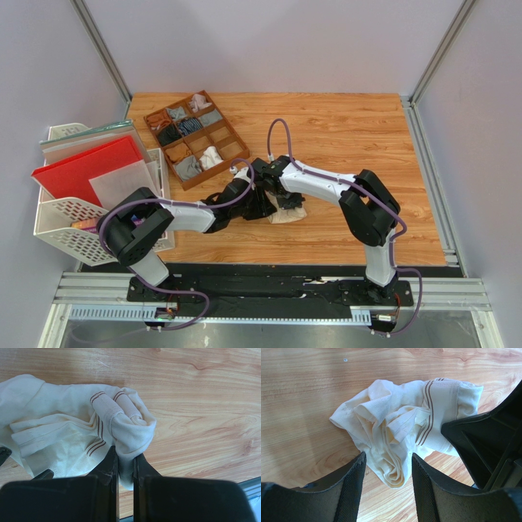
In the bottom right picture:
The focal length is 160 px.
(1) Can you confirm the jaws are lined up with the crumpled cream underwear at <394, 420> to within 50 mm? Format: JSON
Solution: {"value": true}
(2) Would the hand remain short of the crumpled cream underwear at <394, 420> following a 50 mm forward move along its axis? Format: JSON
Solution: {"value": false}
